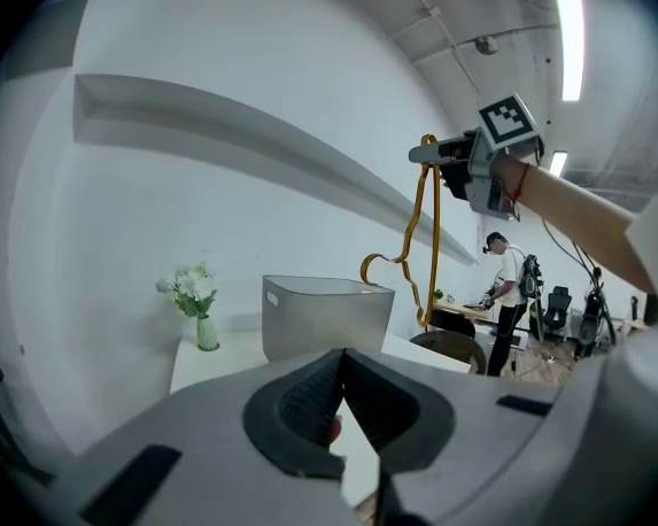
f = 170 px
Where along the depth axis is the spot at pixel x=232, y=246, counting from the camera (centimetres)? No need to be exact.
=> That's 56 centimetres.
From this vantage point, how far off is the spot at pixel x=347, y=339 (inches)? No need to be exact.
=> 16 inches or so.
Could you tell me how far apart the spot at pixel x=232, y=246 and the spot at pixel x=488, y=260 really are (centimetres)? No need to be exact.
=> Around 499 centimetres.
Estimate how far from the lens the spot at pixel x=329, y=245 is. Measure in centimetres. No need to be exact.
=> The depth is 81 centimetres.
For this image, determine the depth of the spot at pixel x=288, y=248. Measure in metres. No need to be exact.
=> 0.69 metres, roughly.
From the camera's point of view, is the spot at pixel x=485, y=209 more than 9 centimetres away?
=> Yes
